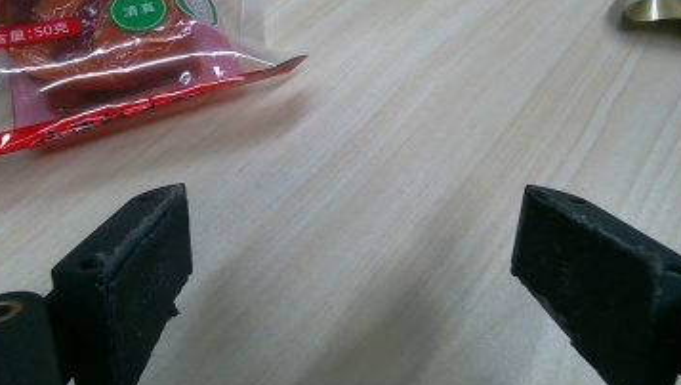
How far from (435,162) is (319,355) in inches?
2.87

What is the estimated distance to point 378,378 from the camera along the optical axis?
0.368ft

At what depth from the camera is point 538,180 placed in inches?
5.73

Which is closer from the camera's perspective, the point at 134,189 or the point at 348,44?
the point at 134,189

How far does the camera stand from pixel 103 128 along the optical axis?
132 mm

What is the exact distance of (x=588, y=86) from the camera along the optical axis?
6.57 inches

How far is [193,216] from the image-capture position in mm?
124

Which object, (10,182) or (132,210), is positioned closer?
(132,210)

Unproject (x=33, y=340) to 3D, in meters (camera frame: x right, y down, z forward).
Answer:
(-0.039, 0.019, 0.050)

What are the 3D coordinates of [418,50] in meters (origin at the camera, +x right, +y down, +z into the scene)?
(0.031, -0.056, 0.164)

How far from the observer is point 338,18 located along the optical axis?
0.166m

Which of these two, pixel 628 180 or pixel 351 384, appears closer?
pixel 351 384

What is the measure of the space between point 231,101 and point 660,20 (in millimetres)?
192

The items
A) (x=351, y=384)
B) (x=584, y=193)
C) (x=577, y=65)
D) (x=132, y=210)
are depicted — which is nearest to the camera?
(x=132, y=210)

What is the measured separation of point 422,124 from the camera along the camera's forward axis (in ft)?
0.489

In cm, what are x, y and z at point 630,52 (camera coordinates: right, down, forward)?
(12.1, -5.9, 17.8)

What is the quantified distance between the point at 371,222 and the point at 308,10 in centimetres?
9.3

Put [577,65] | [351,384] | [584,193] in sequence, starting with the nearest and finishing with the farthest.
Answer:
[351,384], [584,193], [577,65]

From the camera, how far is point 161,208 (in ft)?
0.258

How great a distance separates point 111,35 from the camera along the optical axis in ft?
0.400

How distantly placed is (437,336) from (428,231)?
0.031 m

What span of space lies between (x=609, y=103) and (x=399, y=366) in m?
0.130

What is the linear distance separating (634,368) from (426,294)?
2.30 inches
